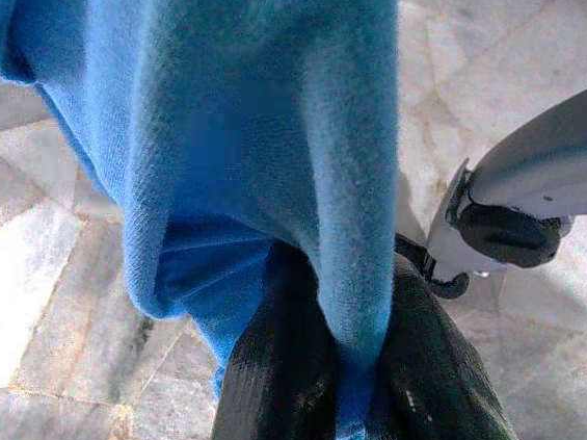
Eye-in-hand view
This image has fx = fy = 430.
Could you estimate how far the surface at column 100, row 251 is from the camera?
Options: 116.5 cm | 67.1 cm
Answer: 67.1 cm
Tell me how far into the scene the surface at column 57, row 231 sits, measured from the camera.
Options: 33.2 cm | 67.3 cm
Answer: 67.3 cm
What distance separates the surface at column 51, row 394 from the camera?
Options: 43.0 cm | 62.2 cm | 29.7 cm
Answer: 62.2 cm
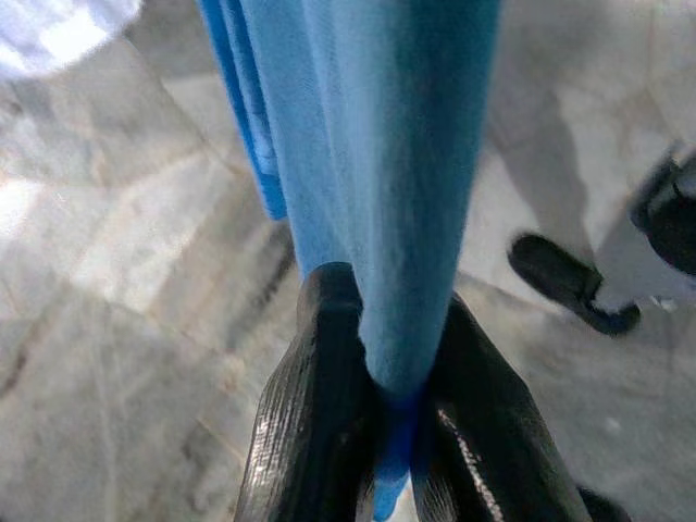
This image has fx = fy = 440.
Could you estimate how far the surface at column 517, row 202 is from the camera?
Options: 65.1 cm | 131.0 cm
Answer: 65.1 cm
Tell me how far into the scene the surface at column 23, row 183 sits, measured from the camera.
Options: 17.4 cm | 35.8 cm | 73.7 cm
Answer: 73.7 cm
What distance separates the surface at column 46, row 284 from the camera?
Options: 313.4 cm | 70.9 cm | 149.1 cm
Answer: 70.9 cm
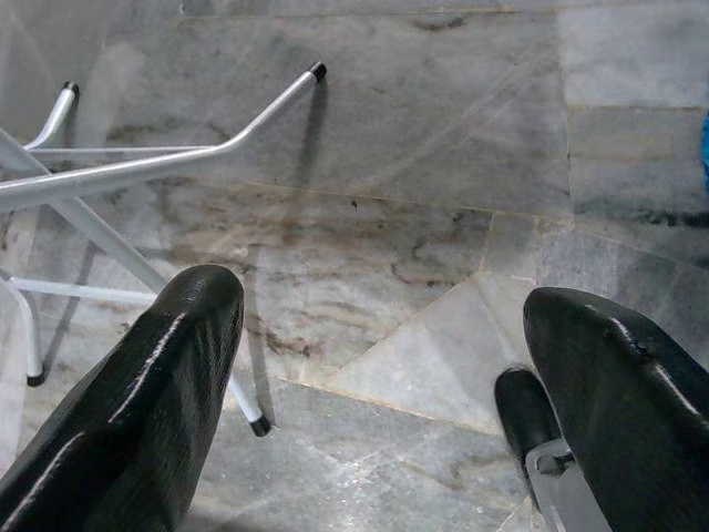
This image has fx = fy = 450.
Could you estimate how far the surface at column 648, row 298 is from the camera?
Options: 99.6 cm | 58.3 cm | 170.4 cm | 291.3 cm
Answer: 58.3 cm
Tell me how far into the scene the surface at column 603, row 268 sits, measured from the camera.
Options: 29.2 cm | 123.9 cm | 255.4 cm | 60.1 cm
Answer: 60.1 cm
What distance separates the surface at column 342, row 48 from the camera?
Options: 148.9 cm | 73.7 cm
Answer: 73.7 cm
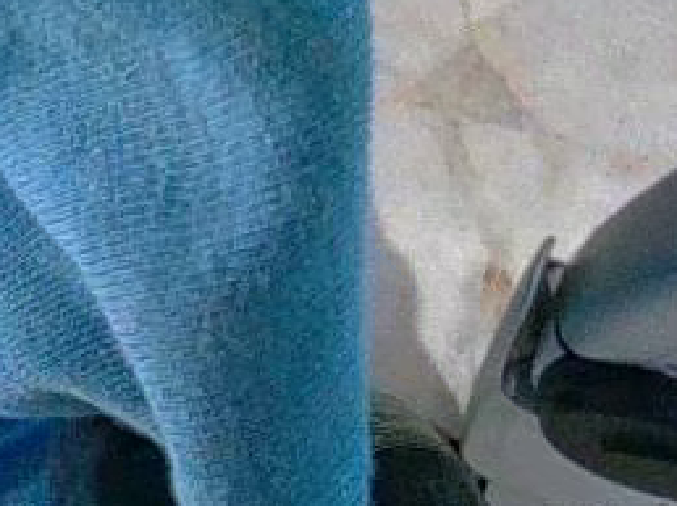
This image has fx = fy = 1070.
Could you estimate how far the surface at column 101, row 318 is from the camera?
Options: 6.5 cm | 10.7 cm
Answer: 6.5 cm
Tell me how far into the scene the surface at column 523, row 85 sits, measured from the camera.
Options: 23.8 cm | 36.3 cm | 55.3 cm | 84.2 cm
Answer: 84.2 cm
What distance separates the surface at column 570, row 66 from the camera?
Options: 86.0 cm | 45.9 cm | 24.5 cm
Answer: 86.0 cm
